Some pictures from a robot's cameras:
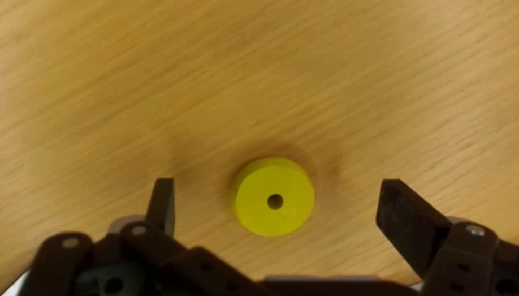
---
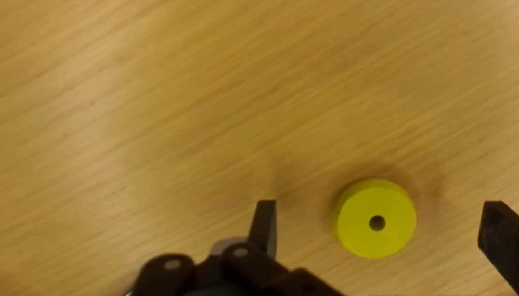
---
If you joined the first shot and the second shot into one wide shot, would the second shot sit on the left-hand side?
yes
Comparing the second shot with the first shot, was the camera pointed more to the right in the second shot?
no
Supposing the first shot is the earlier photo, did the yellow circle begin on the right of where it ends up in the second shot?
no
